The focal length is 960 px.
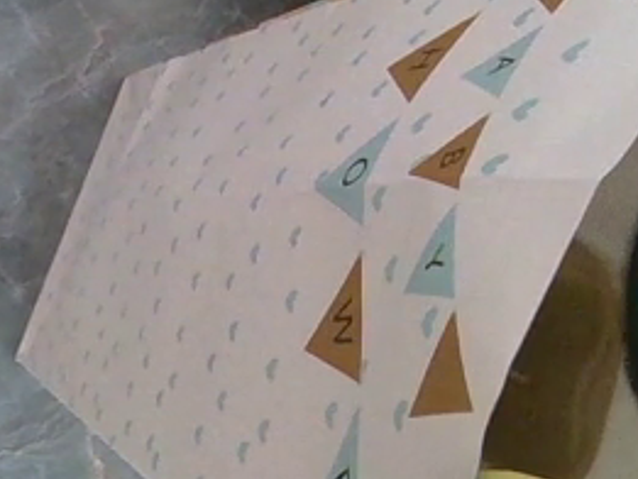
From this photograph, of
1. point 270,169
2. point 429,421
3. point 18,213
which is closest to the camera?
point 429,421

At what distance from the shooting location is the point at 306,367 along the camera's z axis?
0.128 metres

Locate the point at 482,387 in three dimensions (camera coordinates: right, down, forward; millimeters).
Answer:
(15, 14, 97)

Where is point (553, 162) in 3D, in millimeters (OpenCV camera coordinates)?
(23, -8, 103)

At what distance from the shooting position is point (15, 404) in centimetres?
33.1

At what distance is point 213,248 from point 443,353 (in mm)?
81

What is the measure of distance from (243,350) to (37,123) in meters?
0.215

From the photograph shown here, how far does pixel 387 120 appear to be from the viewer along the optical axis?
0.451ft

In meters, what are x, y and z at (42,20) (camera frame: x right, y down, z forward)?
(-0.100, -0.079, 0.335)

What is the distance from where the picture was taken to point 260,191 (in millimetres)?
167

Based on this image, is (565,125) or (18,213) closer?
(565,125)

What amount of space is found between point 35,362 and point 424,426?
0.218 m

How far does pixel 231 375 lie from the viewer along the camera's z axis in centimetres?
14.8

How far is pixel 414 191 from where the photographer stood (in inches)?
4.80

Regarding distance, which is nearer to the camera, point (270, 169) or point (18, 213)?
point (270, 169)

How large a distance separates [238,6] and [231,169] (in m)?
0.202

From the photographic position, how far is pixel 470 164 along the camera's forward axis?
115 millimetres

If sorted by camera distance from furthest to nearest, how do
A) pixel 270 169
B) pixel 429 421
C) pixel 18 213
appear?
pixel 18 213 → pixel 270 169 → pixel 429 421

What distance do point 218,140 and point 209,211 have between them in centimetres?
2.1

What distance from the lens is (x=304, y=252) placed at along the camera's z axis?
0.467 feet

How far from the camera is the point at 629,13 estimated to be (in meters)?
0.105
